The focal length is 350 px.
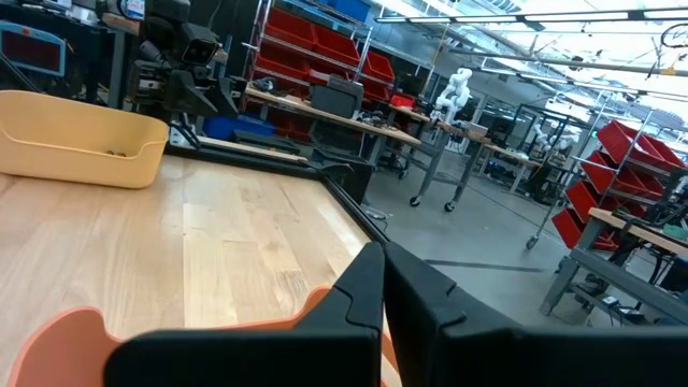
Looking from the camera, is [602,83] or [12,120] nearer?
[12,120]

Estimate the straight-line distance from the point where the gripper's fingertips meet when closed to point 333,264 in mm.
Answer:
357

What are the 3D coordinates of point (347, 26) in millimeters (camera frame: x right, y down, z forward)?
(8, -1592, 3271)

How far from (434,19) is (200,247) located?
480.6 cm

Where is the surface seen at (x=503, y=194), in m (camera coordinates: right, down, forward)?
(2.149, -0.011, 4.753)

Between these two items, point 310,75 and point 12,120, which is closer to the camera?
point 12,120

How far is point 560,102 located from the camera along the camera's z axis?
4.65 metres

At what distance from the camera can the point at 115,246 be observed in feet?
1.16

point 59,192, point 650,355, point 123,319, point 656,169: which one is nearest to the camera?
point 650,355

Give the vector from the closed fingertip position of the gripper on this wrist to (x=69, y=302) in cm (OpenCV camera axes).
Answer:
(-23.0, 6.7, 16.3)

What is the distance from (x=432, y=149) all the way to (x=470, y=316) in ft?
10.79

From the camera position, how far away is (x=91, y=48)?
80.50 inches

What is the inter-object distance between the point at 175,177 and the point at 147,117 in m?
0.10

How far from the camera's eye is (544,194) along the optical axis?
15.461 ft

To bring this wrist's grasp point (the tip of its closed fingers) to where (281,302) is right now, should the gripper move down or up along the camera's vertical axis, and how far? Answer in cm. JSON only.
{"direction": "down", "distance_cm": 9.1}

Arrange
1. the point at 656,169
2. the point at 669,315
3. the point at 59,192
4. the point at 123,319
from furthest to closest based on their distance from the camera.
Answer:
the point at 656,169
the point at 669,315
the point at 59,192
the point at 123,319

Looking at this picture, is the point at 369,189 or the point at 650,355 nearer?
the point at 650,355

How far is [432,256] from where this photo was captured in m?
2.43

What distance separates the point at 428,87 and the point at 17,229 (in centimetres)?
453.6

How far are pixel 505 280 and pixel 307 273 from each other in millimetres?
2384

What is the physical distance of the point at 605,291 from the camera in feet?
7.27

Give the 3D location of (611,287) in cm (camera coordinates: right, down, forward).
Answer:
(172.5, 60.5, 224.5)

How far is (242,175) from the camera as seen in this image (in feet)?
2.15

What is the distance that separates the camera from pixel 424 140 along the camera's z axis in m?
3.87

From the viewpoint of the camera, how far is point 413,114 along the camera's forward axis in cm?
344.4

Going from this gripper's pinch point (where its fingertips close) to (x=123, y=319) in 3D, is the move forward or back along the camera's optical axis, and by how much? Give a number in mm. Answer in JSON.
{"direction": "forward", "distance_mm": 164}

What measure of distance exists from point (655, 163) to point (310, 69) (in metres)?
2.96
